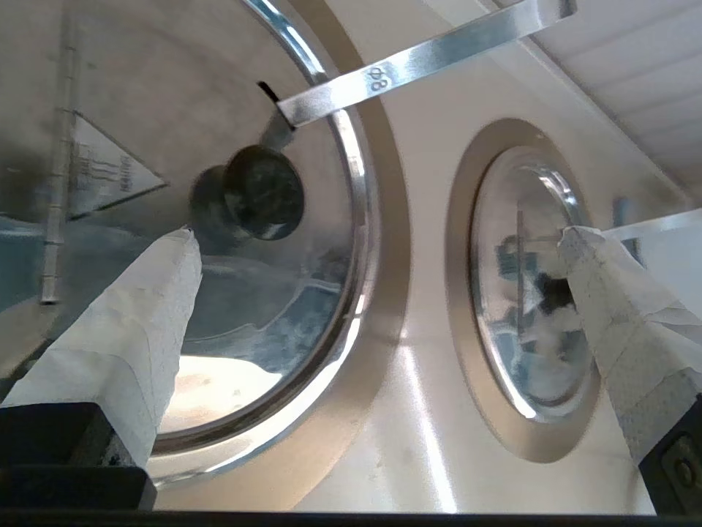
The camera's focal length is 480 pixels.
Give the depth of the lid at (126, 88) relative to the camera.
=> Depth: 204 mm.
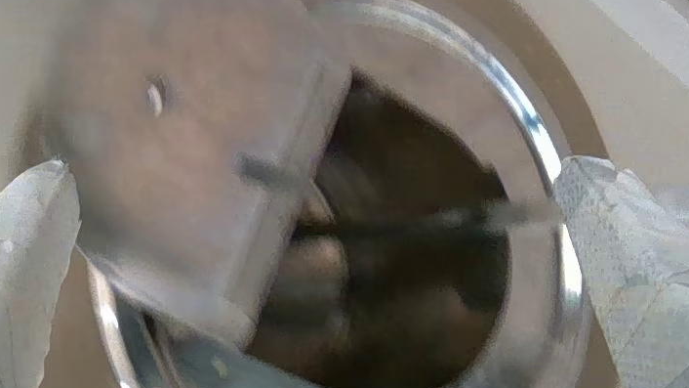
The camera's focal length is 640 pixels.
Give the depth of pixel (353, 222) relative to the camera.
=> Depth: 288 mm.
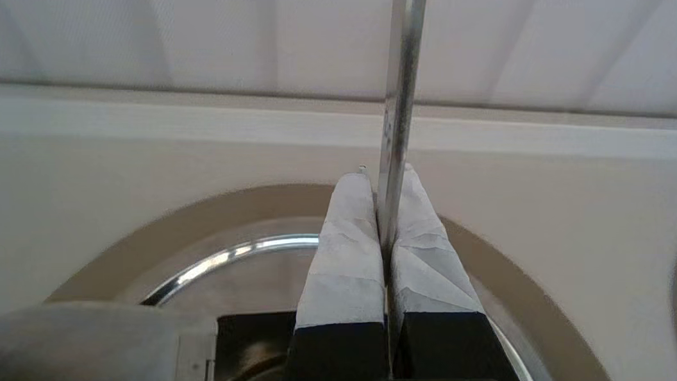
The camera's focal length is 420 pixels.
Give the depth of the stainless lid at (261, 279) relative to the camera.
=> Depth: 235 mm.
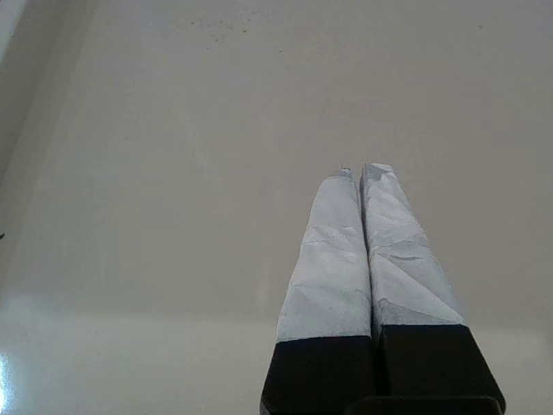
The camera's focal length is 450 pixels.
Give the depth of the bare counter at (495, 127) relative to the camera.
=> Depth: 237 mm.
